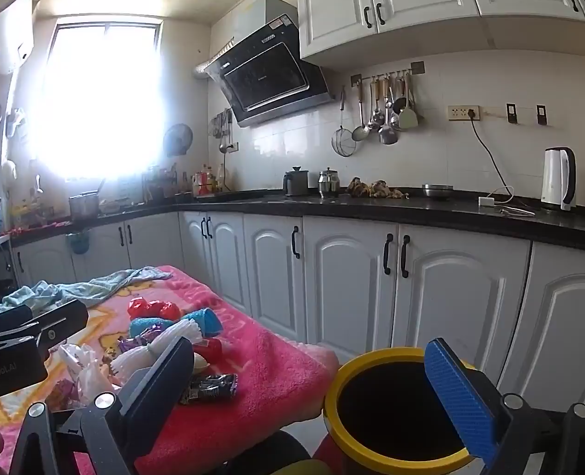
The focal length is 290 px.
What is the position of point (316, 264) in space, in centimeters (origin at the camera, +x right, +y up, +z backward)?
(8.9, -10.1, -106.5)

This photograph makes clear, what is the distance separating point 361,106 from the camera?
1.402 meters

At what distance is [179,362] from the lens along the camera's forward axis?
0.098 meters

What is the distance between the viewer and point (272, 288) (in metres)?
1.290

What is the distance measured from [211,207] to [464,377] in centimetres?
159.6

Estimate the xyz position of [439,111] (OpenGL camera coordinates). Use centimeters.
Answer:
(67.2, 60.9, -111.2)

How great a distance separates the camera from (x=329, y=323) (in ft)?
3.502

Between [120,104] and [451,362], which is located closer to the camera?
[451,362]

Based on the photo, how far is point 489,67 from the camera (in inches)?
34.36

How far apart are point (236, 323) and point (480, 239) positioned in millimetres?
623

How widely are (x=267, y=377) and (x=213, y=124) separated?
102.23 inches

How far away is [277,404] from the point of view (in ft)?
1.010

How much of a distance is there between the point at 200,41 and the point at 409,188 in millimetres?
2664

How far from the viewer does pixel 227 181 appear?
2.376 meters

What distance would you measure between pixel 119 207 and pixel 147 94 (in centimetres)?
109.2

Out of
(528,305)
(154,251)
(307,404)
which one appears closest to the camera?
(307,404)

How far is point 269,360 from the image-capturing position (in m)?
0.388

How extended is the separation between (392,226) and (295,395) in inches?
24.26

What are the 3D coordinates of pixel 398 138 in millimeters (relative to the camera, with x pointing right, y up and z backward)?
(522, 508, -1292)

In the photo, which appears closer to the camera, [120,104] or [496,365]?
[496,365]

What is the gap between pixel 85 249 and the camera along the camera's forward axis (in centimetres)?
144.5

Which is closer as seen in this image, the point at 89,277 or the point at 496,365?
the point at 496,365

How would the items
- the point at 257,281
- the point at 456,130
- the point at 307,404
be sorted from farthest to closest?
1. the point at 257,281
2. the point at 456,130
3. the point at 307,404
